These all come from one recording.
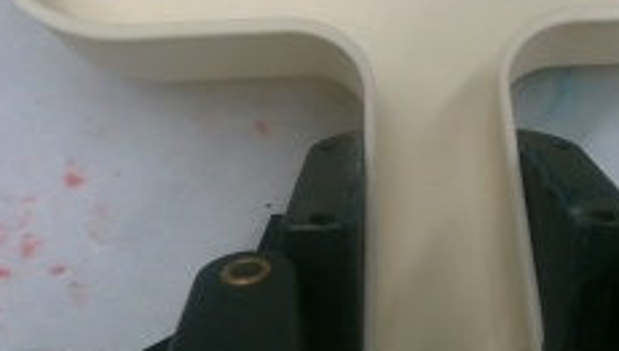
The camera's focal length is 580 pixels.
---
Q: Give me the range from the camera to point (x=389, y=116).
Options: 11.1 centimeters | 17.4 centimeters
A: 11.1 centimeters
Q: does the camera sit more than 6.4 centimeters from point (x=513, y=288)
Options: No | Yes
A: Yes
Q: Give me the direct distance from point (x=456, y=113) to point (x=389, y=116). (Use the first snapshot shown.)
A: 1.3 centimeters
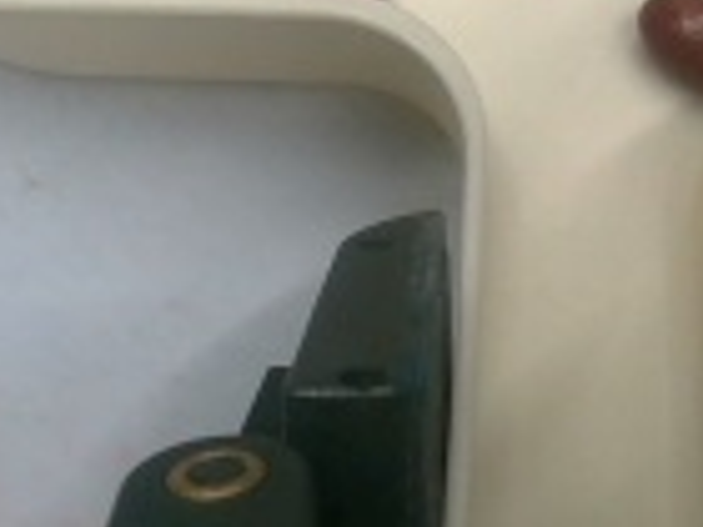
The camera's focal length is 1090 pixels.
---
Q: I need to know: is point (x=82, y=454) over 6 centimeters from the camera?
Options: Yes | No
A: Yes
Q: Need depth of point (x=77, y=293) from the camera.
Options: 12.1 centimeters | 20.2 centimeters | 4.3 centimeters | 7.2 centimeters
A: 12.1 centimeters
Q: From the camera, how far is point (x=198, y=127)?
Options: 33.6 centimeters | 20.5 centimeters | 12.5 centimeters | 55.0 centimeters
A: 12.5 centimeters
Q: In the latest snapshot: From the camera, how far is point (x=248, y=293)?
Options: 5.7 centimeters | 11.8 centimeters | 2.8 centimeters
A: 11.8 centimeters
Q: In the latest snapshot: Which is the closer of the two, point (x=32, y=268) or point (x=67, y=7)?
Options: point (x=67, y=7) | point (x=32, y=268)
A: point (x=67, y=7)
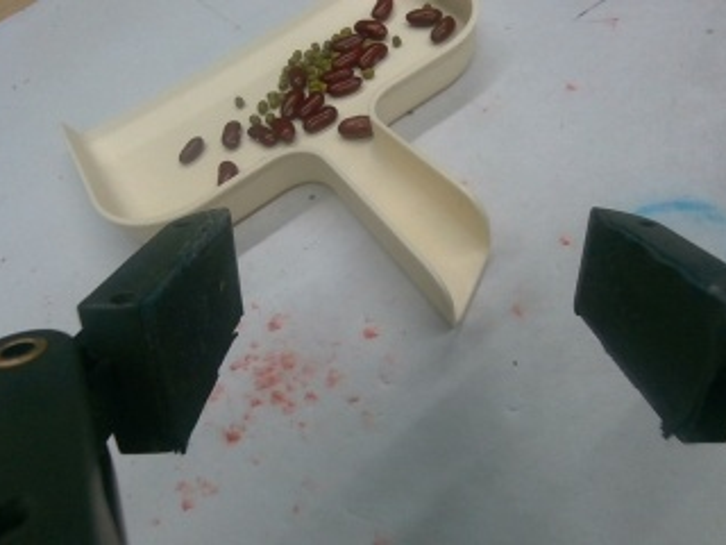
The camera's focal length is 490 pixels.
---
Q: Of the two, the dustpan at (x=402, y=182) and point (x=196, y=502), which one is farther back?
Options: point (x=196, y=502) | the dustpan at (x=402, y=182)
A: the dustpan at (x=402, y=182)
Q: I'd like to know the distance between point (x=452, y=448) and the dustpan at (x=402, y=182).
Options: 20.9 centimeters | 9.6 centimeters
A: 9.6 centimeters
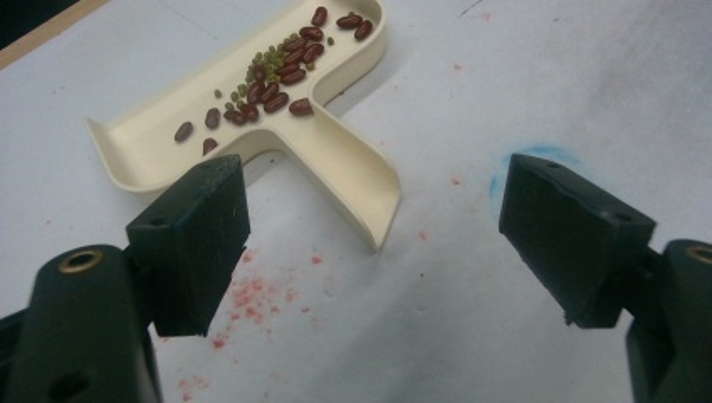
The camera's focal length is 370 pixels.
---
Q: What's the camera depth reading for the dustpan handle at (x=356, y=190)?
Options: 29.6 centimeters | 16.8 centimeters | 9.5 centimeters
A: 16.8 centimeters
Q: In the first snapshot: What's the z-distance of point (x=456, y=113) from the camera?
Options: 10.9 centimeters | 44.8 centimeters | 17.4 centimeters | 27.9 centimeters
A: 10.9 centimeters
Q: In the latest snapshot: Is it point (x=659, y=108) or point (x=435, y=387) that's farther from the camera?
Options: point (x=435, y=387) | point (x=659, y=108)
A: point (x=659, y=108)
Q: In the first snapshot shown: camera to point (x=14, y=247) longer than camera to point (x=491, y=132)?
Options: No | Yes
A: Yes
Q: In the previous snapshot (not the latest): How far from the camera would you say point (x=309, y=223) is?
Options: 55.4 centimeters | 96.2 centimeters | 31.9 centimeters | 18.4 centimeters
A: 18.4 centimeters
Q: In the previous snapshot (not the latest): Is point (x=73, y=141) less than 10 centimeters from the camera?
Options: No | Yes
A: No
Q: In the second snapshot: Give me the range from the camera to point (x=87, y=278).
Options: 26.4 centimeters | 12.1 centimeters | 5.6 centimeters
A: 12.1 centimeters
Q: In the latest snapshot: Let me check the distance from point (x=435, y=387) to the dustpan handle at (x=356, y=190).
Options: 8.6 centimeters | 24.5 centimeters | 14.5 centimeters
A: 8.6 centimeters
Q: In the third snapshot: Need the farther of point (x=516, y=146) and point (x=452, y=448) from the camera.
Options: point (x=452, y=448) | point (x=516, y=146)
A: point (x=516, y=146)
